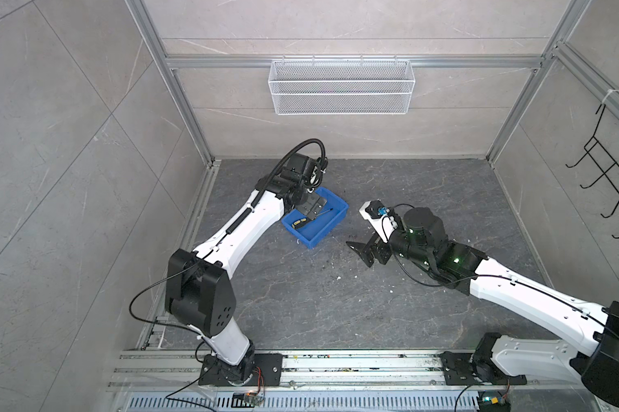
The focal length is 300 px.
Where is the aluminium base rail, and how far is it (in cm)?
(323, 381), 74.0 cm
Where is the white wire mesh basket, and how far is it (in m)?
(294, 92), 0.959 m
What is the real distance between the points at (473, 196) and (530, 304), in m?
0.70
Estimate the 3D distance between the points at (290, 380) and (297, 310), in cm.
16.8
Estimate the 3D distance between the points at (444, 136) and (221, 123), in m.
0.88
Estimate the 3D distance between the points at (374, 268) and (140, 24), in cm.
98.0
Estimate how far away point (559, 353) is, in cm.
50.8
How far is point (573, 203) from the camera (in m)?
0.87
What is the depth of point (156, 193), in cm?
91.7
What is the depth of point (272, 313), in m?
0.84
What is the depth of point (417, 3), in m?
0.82
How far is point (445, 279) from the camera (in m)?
0.55
